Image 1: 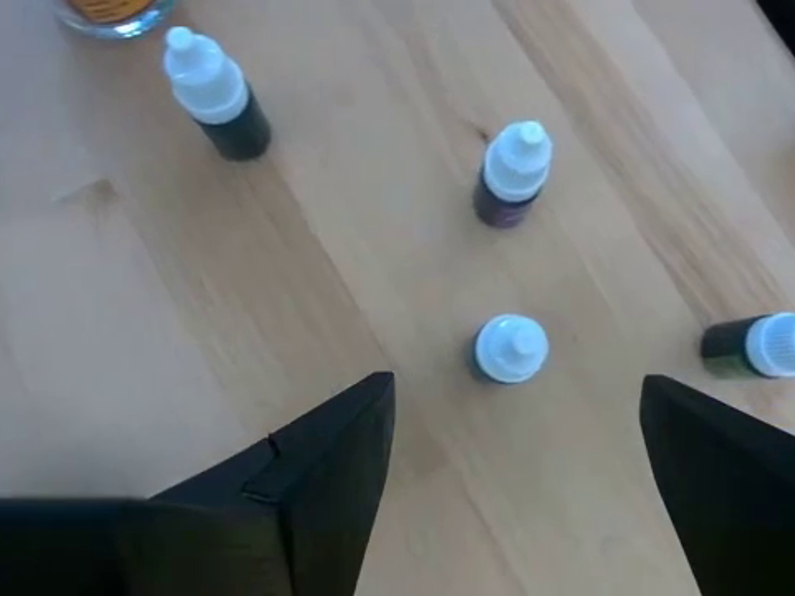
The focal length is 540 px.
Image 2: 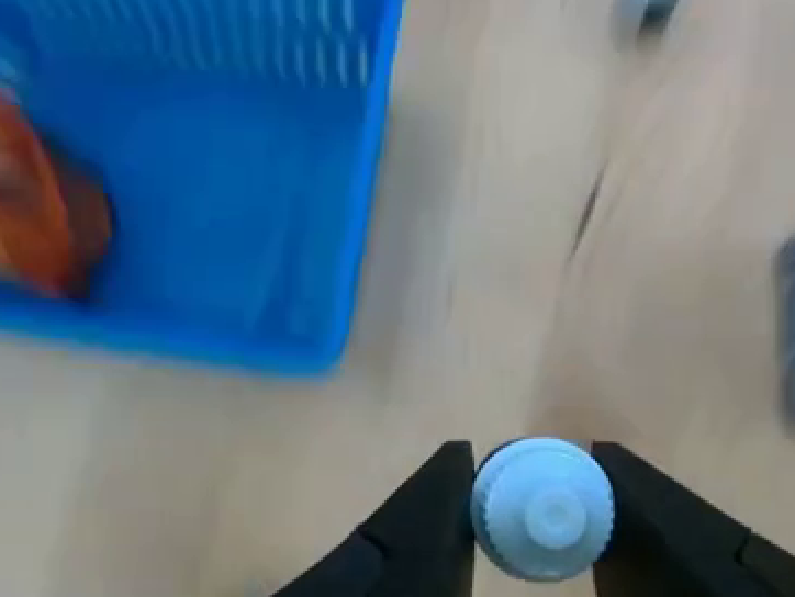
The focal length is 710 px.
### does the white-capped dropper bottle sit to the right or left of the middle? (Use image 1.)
left

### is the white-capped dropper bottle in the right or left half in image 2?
right

